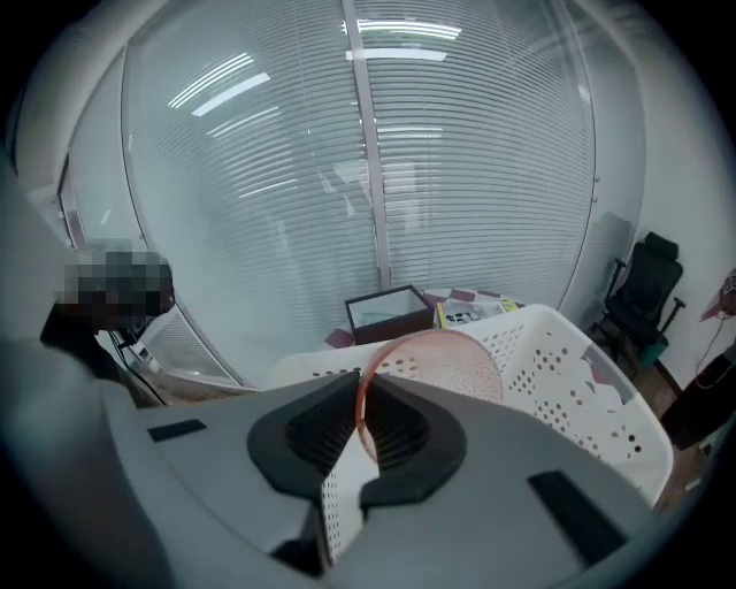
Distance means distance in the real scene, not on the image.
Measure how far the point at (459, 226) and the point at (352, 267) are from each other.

40.6 cm

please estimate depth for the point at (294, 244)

57.5 cm

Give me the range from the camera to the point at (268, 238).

56.0 cm

